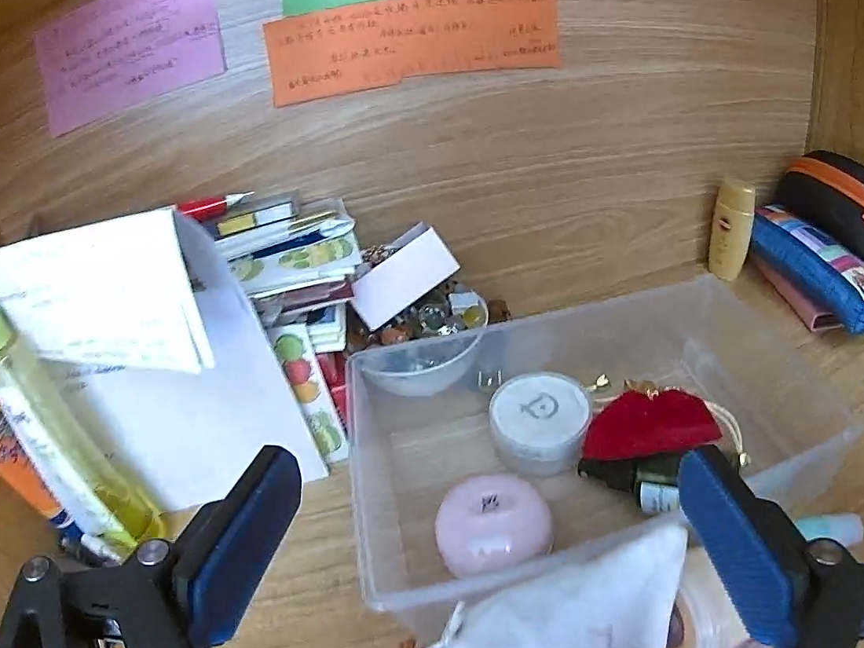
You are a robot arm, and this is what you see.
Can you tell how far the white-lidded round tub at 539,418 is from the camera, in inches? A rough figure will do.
11
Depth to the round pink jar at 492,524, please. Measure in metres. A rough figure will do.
0.22
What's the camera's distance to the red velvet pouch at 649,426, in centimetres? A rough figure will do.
26
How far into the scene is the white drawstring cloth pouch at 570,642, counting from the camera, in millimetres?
140
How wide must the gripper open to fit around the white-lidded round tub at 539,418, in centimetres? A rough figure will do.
6
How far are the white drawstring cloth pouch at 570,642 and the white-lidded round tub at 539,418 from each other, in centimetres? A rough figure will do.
16
